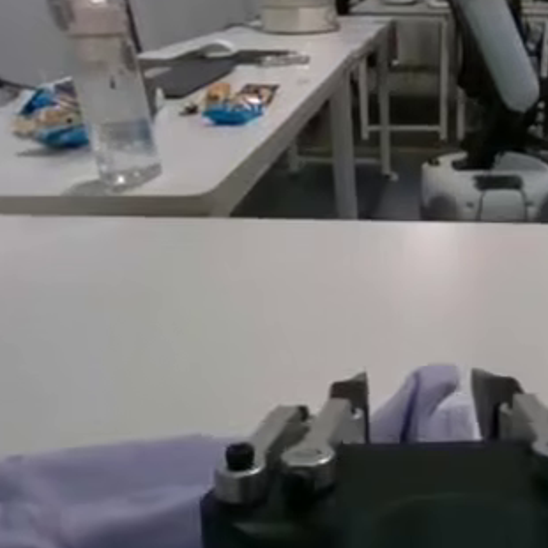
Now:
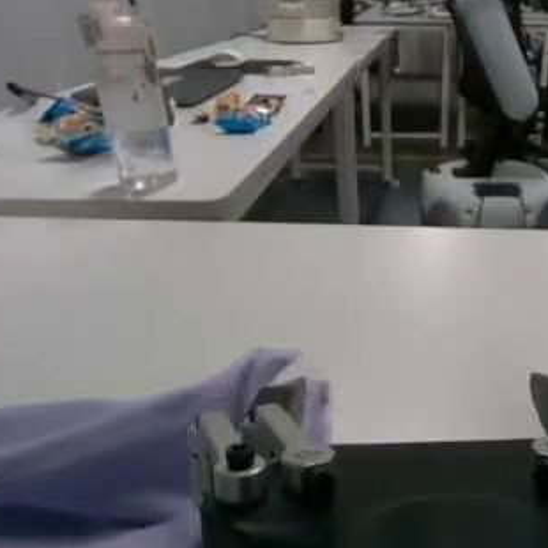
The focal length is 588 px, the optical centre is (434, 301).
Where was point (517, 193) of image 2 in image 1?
[518, 186]
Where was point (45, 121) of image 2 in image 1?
[24, 113]
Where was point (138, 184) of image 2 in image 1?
[119, 179]
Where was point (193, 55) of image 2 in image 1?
[185, 46]
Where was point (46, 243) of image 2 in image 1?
[15, 242]
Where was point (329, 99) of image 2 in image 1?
[324, 90]
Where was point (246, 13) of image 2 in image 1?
[241, 4]
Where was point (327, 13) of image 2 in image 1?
[322, 2]
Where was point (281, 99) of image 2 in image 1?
[274, 89]
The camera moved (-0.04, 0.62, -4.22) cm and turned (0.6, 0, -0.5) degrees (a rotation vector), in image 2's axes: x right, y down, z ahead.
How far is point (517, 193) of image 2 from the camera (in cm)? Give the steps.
Same point in image 1: (518, 186)
Lens distortion: small
With the camera's turn undone = (518, 186) rotated by (-0.6, 0, 0.5) degrees = (519, 193)
Shift in x = 519 − 517 = 2 px, too small to triangulate
Depth ≈ 226.8 cm
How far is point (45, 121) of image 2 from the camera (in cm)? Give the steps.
Same point in image 1: (24, 113)
Lens distortion: small
With the camera's turn undone = (24, 113) rotated by (-0.6, 0, 0.5) degrees = (27, 116)
Shift in x = 27 − 45 = -18 px
Pixels from centre = 27 − 434 = -407 px
Depth = (focal length × move right − pixels from centre × move ahead) ÷ shift = (588 × (-0.04) − (-407) × (-4.22)) ÷ (-18) = (-23.52 − 1717.54) ÷ (-18) = -1741.06 ÷ (-18) = 96.7 cm
